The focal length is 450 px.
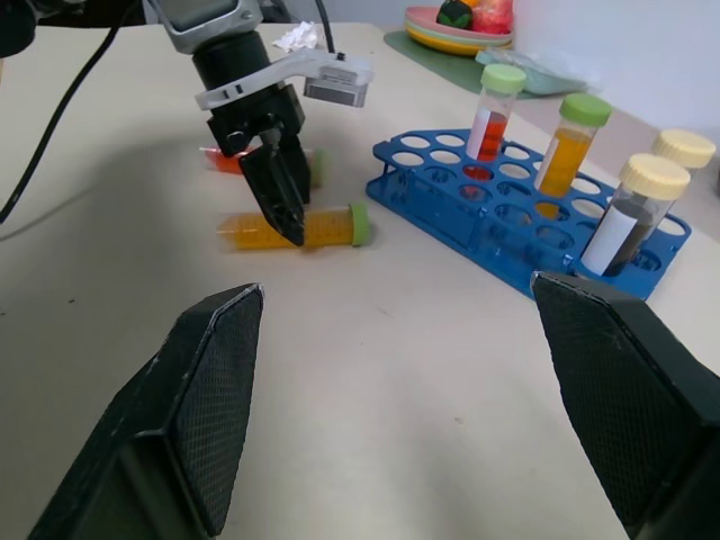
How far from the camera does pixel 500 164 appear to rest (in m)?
0.385

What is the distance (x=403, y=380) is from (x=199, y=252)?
17.3cm

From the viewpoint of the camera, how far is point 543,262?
315 mm

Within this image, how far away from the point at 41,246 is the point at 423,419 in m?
0.286

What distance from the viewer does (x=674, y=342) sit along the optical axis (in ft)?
0.213

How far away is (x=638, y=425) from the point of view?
0.065 meters

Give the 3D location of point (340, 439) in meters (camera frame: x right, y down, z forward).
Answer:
(-0.007, 0.089, 0.234)

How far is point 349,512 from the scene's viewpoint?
0.208m

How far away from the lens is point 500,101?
350 mm

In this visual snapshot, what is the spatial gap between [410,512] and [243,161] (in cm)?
22.5

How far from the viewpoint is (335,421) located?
0.791 feet

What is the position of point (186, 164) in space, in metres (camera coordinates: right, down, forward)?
(-0.155, -0.099, 0.410)

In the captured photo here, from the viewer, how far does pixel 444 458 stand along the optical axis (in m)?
0.232

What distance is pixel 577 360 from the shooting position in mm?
81

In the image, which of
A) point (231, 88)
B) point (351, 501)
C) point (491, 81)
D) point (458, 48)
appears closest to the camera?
point (351, 501)

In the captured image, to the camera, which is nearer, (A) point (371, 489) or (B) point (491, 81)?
(A) point (371, 489)

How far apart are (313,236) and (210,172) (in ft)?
0.447

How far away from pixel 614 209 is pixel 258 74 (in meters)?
0.230

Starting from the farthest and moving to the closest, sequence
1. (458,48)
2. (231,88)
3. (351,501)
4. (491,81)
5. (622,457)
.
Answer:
(458,48), (491,81), (231,88), (351,501), (622,457)

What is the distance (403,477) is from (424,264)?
0.166 meters

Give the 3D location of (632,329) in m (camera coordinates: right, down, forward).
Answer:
(0.043, 0.009, 0.067)

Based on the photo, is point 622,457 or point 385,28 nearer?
point 622,457

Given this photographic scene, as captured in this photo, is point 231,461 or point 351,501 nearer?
point 231,461
